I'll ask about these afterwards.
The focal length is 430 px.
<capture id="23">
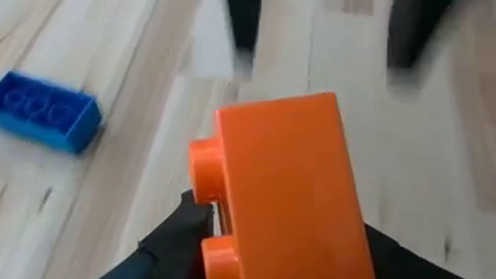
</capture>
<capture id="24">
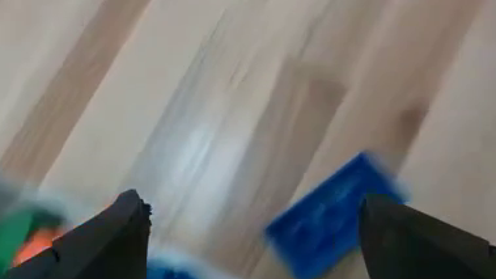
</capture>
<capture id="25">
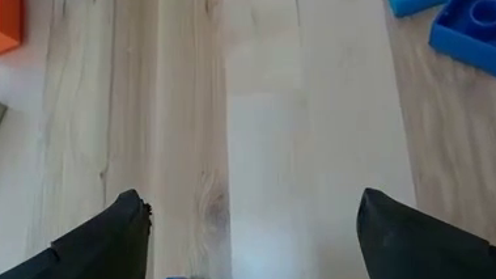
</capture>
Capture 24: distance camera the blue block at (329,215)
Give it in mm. 208mm
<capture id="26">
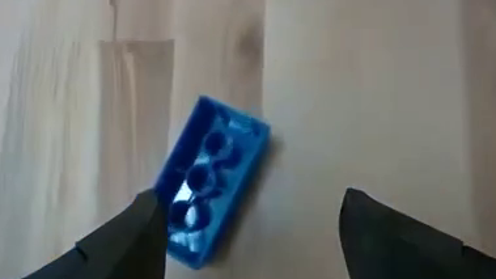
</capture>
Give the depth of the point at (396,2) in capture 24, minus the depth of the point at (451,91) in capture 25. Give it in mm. 50mm
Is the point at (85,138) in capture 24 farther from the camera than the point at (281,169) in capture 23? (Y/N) Y
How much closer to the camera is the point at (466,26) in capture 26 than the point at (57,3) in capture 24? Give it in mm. 66mm
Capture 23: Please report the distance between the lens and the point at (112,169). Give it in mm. 240mm
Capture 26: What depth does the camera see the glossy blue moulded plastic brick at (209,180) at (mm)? 171mm
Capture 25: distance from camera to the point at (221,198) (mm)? 219mm
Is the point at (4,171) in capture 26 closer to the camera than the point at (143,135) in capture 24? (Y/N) Y
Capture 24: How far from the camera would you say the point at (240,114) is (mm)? 243mm
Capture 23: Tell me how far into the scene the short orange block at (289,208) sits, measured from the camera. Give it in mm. 64mm
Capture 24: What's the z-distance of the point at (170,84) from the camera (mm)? 248mm
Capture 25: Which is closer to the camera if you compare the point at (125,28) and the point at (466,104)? The point at (466,104)
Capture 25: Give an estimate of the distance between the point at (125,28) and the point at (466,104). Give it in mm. 201mm
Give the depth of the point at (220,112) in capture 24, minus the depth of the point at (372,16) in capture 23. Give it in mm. -82mm
